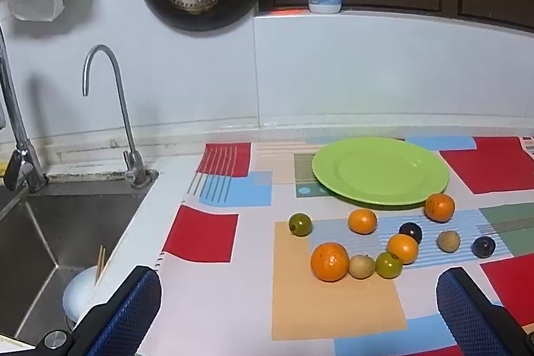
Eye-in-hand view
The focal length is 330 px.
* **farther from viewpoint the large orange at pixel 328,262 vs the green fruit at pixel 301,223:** green fruit
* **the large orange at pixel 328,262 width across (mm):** 39
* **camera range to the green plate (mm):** 543
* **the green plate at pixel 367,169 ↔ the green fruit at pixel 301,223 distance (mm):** 193
